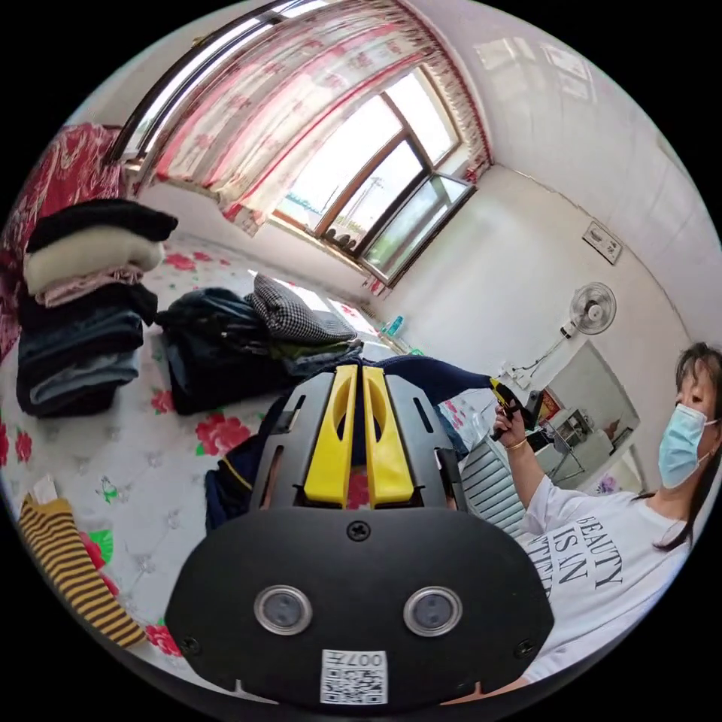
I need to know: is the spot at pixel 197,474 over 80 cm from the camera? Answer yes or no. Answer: no
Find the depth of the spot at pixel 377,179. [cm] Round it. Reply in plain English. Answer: Its depth is about 181 cm.
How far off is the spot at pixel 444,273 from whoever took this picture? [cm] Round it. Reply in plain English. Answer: About 224 cm from the camera.
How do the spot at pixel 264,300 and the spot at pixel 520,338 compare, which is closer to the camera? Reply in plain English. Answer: I'd say the spot at pixel 264,300.
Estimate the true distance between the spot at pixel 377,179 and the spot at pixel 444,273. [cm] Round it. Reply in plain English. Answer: Approximately 134 cm.
